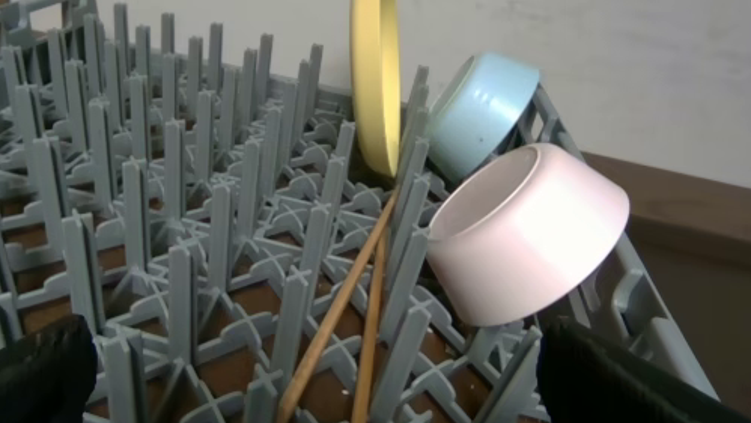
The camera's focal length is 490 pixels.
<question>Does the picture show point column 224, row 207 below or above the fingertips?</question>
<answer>Above</answer>
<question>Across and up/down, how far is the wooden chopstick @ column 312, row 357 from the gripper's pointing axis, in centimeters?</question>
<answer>Right by 0.1 cm and down by 12.0 cm</answer>
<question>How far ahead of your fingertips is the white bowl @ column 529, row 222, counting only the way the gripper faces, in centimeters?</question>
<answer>13.6 cm</answer>
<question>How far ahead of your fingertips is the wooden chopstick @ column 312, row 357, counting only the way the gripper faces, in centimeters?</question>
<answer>10.9 cm</answer>
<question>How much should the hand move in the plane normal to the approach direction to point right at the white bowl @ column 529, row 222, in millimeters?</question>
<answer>Right by 109 mm and down by 56 mm</answer>
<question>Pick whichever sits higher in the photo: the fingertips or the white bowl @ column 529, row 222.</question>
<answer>The white bowl @ column 529, row 222</answer>
